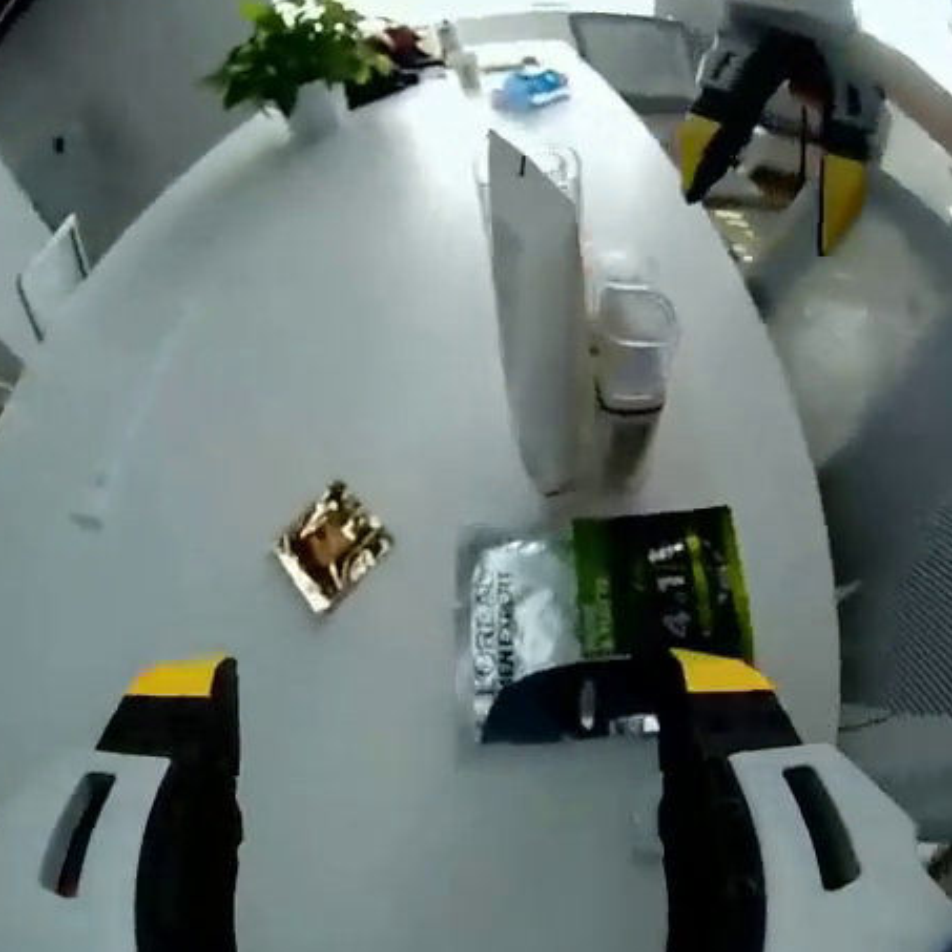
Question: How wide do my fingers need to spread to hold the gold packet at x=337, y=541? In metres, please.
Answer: 0.06 m

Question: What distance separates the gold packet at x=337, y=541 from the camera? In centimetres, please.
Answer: 26 cm

